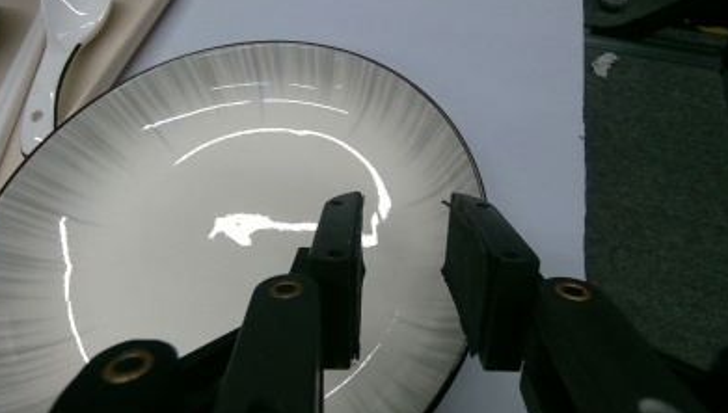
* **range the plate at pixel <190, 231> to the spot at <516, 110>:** 163 millimetres.
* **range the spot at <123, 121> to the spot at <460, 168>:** 148 millimetres.
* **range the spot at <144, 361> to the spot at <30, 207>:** 143 millimetres.
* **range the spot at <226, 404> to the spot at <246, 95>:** 167 millimetres.
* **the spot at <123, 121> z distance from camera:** 181 millimetres.
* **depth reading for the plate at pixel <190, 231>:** 177 millimetres.
